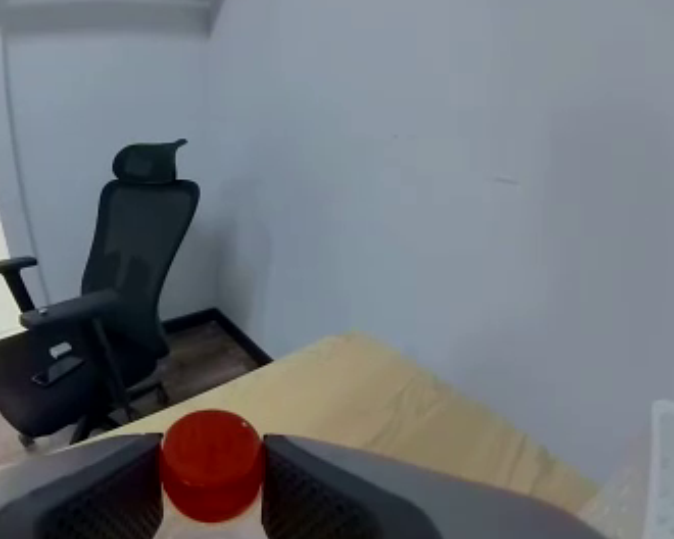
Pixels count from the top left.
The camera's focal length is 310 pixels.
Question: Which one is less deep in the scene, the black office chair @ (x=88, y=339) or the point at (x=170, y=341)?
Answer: the black office chair @ (x=88, y=339)

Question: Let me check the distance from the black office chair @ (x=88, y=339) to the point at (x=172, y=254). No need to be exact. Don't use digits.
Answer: three hundred eighty-four millimetres

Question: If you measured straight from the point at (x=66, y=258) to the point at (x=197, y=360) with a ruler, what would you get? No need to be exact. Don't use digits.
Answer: eight hundred sixty-five millimetres

